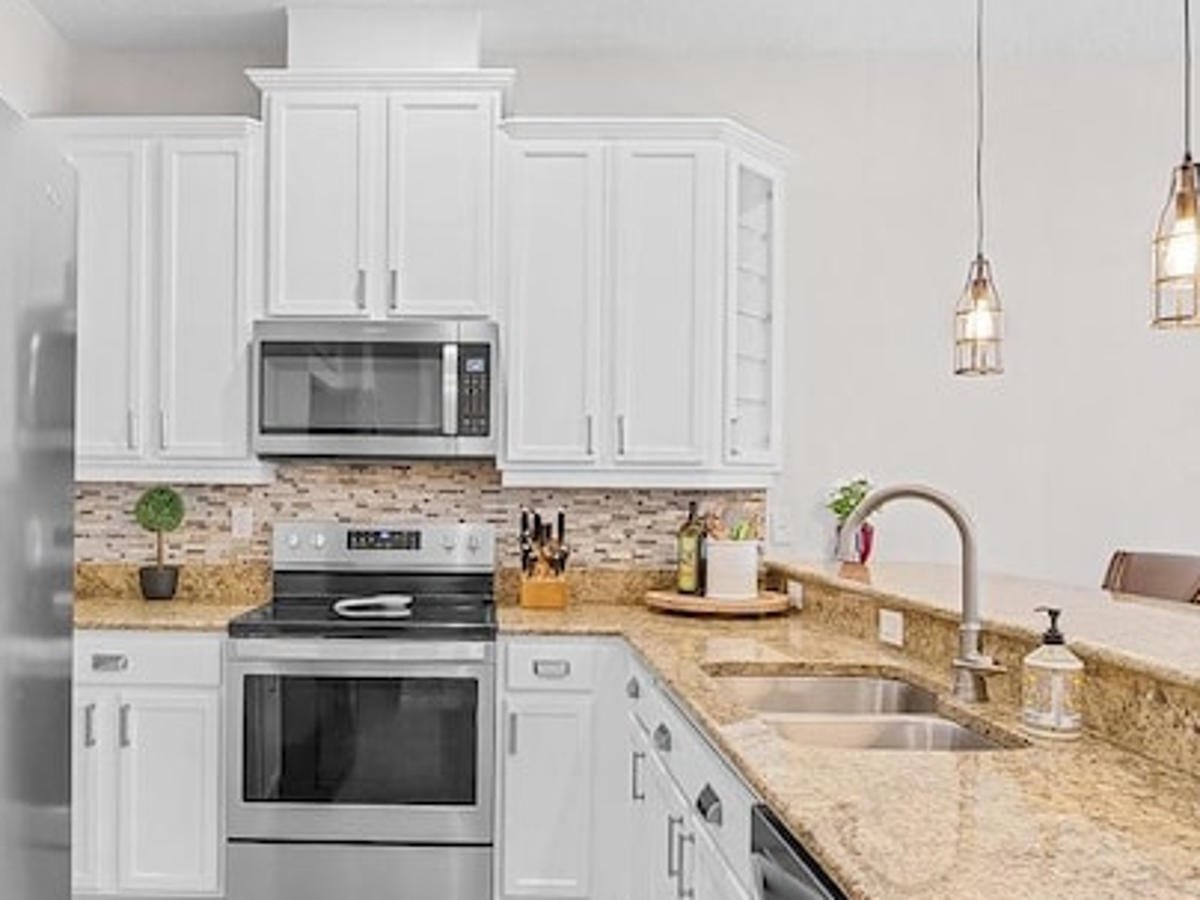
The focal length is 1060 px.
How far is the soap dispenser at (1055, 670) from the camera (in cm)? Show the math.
Edges: (1055, 606), (1050, 735)
Real size ≈ 20.0 cm
Size in pixels = sqrt((1055 - 1050)^2 + (735 - 606)^2) = 129 px
Depth = focal length * real size / size in pixels = 1060 * 20.0 / 129 = 164.3 cm
